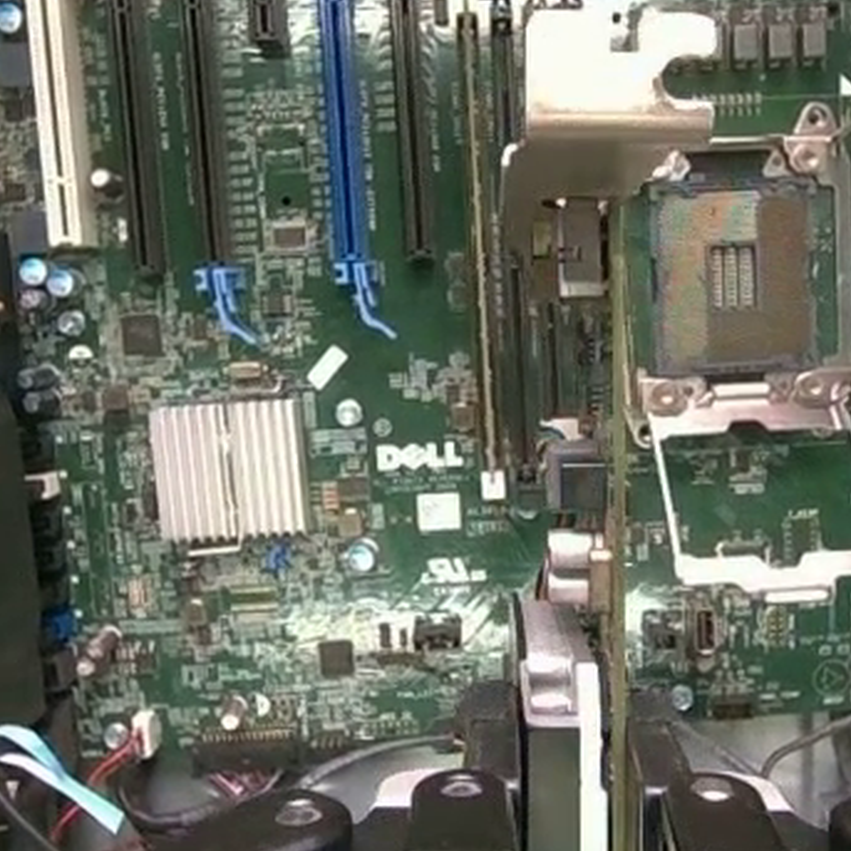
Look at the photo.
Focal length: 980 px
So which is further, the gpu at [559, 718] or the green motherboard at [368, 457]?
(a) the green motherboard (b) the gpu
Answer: (a) the green motherboard
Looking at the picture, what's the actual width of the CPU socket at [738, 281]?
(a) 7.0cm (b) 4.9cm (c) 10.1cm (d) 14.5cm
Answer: (b) 4.9cm
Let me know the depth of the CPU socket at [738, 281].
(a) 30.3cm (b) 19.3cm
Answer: (a) 30.3cm
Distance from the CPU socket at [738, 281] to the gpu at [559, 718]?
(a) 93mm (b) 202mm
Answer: (b) 202mm
